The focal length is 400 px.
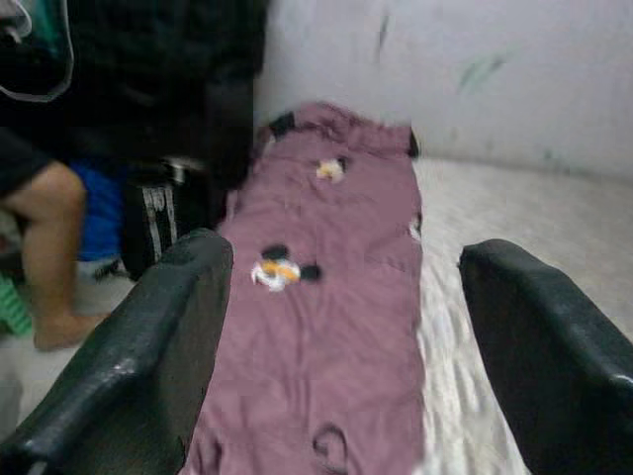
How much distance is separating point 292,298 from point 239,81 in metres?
0.632

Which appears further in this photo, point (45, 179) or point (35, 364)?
point (35, 364)

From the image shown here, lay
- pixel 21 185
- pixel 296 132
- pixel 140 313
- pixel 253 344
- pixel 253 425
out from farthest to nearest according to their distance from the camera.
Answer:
pixel 296 132 > pixel 21 185 > pixel 253 344 > pixel 253 425 > pixel 140 313

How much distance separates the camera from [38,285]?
0.943 meters

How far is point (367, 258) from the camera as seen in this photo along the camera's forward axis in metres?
0.776

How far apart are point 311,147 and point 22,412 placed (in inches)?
38.22

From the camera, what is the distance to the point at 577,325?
6.3cm

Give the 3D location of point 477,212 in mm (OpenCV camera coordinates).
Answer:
(411, -55, 1034)

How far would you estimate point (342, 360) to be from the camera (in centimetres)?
56.6

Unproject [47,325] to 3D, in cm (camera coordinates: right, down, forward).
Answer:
(-67.8, 22.9, 101.1)

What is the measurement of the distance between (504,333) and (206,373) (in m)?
0.061

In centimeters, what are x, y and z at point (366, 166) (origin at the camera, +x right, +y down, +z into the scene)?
(13.7, -18.7, 112.7)

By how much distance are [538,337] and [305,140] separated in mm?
1204

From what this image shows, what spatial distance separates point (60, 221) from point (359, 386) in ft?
2.530

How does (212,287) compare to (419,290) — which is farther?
(419,290)

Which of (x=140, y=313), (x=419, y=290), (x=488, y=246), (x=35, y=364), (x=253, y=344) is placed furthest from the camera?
(x=35, y=364)

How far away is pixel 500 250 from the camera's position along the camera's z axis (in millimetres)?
88

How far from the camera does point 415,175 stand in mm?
1212

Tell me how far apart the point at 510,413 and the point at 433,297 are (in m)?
0.691

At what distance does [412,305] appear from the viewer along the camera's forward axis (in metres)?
0.682

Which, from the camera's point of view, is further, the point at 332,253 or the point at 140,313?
the point at 332,253

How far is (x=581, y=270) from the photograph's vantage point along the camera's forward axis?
0.845 m

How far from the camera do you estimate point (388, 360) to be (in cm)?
56.9
